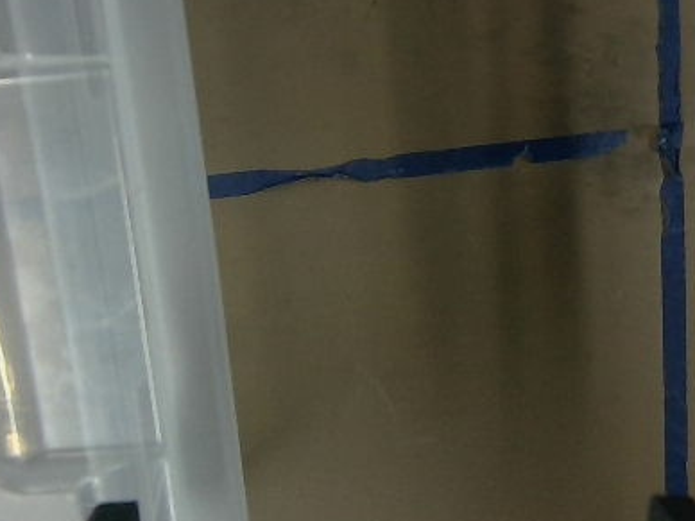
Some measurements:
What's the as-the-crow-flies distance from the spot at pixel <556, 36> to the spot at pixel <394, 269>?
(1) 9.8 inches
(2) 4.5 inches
2

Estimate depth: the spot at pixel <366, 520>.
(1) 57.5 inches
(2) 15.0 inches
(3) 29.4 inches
2

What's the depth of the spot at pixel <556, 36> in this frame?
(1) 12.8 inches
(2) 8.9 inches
1

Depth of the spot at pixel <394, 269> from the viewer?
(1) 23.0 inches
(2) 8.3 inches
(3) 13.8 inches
3

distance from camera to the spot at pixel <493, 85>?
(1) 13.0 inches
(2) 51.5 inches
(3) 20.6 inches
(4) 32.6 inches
1

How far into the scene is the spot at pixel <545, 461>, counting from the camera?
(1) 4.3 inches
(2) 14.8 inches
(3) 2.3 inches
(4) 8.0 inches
2

